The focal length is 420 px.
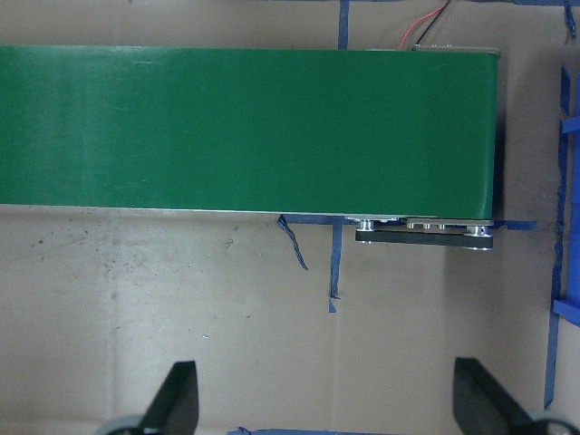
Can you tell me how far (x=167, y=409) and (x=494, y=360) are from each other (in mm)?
444

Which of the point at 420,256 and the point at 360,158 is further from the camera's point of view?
the point at 420,256

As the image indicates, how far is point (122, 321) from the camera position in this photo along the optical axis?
474 mm

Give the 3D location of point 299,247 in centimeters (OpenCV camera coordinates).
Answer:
(0.8, 3.3, 46.4)

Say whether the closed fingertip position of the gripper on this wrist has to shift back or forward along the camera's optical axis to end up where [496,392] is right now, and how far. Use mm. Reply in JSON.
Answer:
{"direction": "back", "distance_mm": 41}

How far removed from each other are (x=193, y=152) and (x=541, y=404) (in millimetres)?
459

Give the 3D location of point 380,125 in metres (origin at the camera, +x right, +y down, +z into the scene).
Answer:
(0.081, -0.084, 0.386)

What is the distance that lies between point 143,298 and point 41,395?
166 mm

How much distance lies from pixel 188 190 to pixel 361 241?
173 mm

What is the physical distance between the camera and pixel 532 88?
17.66 inches

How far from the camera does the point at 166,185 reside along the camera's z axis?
0.393 metres

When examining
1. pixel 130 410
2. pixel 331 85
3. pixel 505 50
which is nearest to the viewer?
pixel 331 85

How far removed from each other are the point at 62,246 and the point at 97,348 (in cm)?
12.2

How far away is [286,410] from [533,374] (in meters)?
0.274

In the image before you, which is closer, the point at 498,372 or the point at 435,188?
the point at 435,188

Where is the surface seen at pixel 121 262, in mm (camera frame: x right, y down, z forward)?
(-190, 50, 471)

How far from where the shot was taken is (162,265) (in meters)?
0.470

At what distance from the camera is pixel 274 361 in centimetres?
47.0

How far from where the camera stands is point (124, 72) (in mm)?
391

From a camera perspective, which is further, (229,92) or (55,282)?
(55,282)

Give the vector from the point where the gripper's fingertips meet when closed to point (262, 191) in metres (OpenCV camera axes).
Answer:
(-0.039, -0.082, 0.230)

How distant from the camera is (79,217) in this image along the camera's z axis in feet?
1.532

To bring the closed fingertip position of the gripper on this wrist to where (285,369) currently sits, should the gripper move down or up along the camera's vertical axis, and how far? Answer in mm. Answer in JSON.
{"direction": "down", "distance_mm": 112}

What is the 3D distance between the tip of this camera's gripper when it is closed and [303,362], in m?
0.326

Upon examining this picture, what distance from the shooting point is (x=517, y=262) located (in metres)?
0.457

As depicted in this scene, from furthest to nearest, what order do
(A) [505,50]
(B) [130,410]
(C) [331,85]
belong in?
(B) [130,410] → (A) [505,50] → (C) [331,85]

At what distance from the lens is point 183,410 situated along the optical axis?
0.128 m
